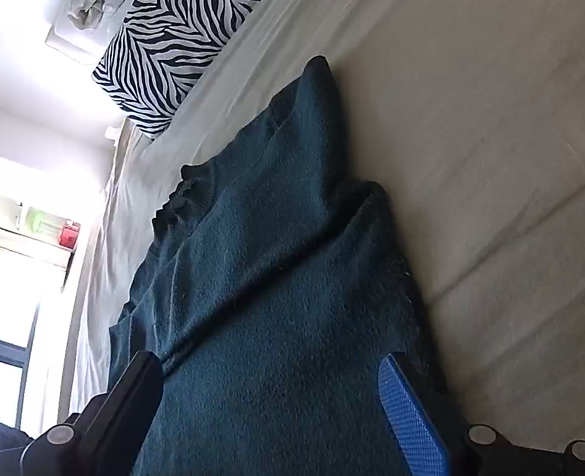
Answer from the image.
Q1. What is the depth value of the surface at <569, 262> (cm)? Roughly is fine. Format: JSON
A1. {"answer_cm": 10}

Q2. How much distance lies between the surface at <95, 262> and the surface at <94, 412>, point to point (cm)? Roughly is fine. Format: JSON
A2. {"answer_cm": 97}

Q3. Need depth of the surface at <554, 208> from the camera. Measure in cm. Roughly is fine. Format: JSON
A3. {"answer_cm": 11}

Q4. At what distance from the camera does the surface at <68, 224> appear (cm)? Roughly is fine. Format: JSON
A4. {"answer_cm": 236}

